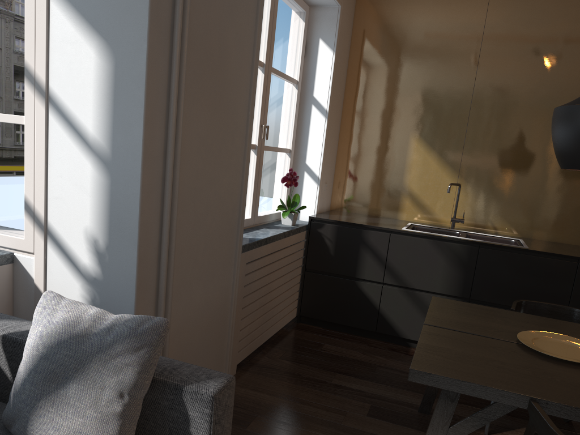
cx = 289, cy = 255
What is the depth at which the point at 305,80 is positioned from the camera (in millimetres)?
4000

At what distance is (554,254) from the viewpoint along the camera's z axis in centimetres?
338

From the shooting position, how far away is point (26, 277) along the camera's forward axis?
2.15 metres

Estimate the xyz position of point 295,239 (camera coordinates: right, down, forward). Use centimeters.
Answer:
(4, -12, 374)

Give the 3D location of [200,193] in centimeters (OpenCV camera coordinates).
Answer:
(-41, -28, 232)

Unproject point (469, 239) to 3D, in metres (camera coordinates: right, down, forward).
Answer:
(1.29, -0.11, 3.60)

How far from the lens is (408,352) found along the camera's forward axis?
3735 millimetres

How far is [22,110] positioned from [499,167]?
2106 inches

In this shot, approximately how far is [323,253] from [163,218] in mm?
2057

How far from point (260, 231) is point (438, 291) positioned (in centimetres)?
139

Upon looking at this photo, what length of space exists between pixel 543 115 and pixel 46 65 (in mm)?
3526

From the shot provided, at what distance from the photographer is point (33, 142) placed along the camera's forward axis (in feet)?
6.62

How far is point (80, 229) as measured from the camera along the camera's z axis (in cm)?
202

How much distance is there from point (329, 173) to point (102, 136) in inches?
106

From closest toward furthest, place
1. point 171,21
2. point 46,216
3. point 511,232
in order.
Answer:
1. point 171,21
2. point 46,216
3. point 511,232

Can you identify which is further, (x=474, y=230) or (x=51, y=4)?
(x=474, y=230)

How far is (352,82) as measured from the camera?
14.3ft

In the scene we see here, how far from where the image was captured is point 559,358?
1.98 meters

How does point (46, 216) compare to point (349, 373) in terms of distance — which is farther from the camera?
point (349, 373)

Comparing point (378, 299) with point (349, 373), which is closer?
point (349, 373)

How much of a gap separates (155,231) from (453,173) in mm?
2939

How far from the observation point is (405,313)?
379 cm

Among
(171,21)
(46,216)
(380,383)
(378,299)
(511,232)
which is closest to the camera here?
(171,21)
